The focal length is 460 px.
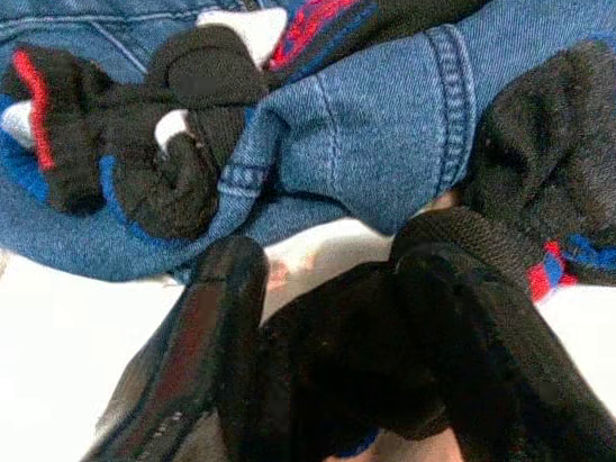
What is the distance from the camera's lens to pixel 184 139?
11.8cm

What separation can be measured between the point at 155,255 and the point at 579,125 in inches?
4.60

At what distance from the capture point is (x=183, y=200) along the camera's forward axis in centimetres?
12.0

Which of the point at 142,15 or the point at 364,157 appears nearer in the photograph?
the point at 364,157

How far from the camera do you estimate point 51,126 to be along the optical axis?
0.12 m

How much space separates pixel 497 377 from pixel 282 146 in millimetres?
83

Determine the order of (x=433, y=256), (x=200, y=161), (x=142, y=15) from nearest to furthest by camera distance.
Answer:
1. (x=433, y=256)
2. (x=200, y=161)
3. (x=142, y=15)

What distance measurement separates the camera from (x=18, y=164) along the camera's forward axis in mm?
136

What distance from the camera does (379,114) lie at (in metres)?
0.12

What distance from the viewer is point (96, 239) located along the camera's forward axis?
0.428 feet

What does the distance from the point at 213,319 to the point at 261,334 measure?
4.1cm

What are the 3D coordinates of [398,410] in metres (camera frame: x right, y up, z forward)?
(0.021, -0.042, 0.107)

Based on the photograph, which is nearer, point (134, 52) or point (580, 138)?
point (580, 138)

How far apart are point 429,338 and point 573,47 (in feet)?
0.29

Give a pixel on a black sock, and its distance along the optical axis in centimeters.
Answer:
(362,362), 10.9 centimeters

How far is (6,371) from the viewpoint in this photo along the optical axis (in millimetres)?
146

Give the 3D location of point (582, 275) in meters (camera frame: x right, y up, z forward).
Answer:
(0.075, -0.012, 0.124)

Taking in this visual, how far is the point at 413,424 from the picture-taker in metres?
0.11
